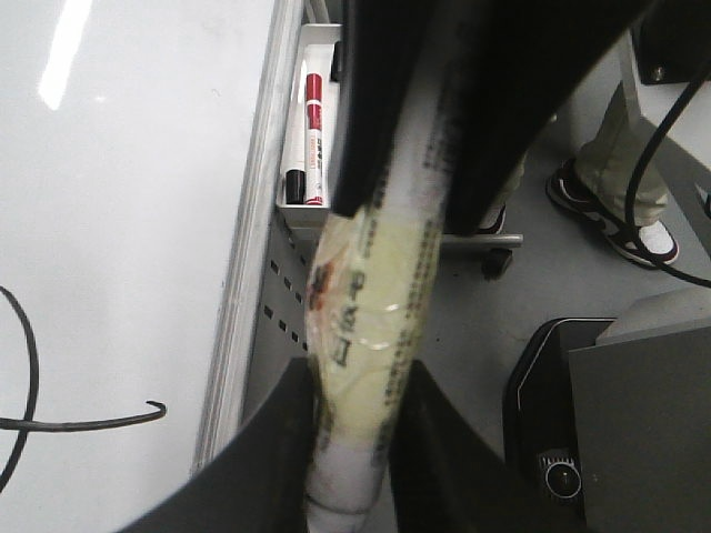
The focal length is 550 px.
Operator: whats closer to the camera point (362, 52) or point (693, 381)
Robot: Point (362, 52)
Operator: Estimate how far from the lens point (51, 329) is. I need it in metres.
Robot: 0.216m
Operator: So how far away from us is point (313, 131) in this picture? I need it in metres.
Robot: 0.494m
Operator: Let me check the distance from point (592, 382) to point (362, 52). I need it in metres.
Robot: 0.807m
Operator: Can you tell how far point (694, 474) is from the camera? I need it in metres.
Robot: 0.549m
